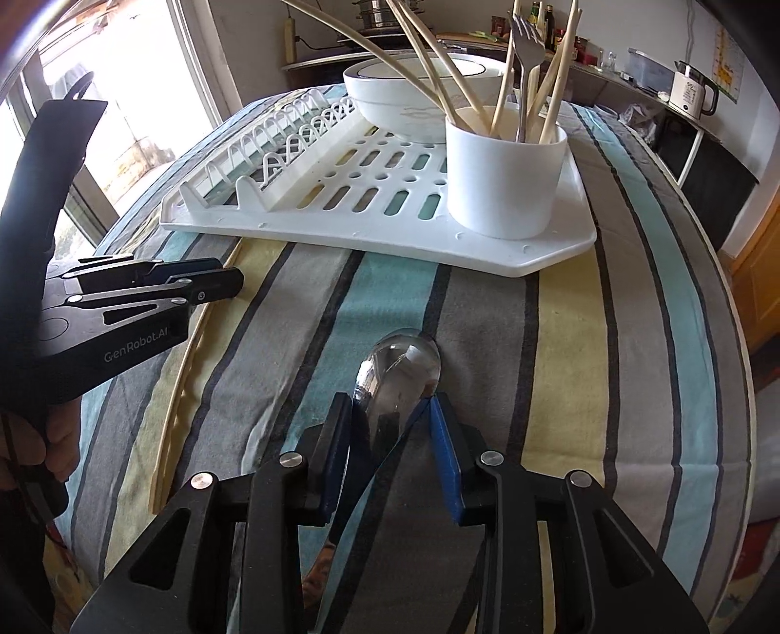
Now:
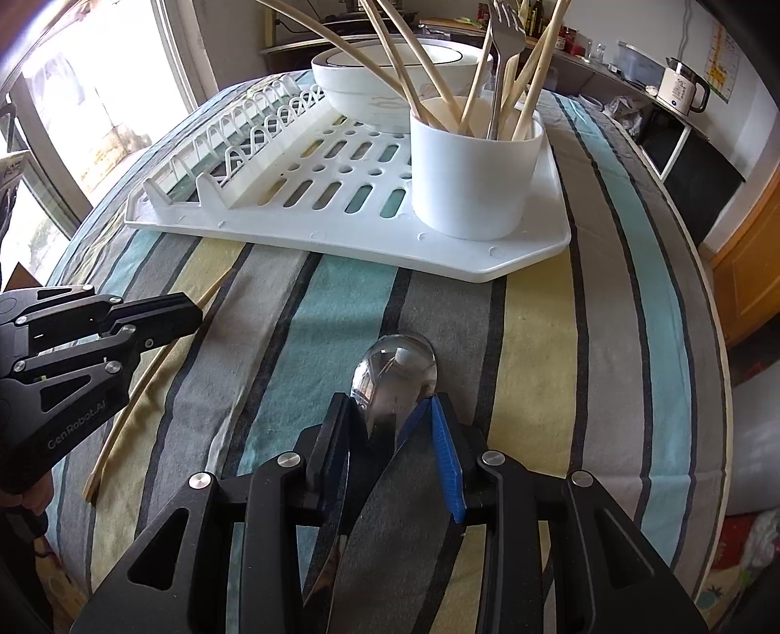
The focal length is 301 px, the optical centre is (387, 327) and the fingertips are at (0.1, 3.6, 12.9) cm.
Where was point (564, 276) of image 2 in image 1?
[591, 274]
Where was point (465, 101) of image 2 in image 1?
[494, 110]
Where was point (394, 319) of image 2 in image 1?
[436, 313]
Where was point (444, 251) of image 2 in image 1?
[481, 249]
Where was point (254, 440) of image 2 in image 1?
[297, 429]
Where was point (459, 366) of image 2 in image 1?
[499, 356]
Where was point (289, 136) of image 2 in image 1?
[324, 145]
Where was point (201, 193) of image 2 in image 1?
[240, 196]
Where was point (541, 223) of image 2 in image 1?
[569, 224]
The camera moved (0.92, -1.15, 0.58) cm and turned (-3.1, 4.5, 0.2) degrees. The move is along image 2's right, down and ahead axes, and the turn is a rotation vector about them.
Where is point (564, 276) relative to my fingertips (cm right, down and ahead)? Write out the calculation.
Match in image 1: (591, 274)
Lens distortion: too large to triangulate
Depth by eye ≈ 15.2 cm
Right of the camera ≈ 10.3 cm
Down from the camera ≈ -3.0 cm
Offset = (right, down, depth) - fingertips = (10.3, -3.0, 15.2) - (0.1, 3.6, 12.9) = (10.2, -6.6, 2.3) cm
Between the fingers? no
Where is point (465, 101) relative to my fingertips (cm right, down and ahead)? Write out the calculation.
Match in image 1: (494, 110)
Lens distortion: too large to triangulate
Depth by eye ≈ 13.0 cm
Right of the camera ≈ 4.4 cm
Down from the camera ≈ -12.8 cm
Offset = (right, down, depth) - fingertips = (4.4, -12.8, 13.0) - (0.1, 3.6, 12.9) = (4.3, -16.4, 0.1) cm
Between the fingers? no
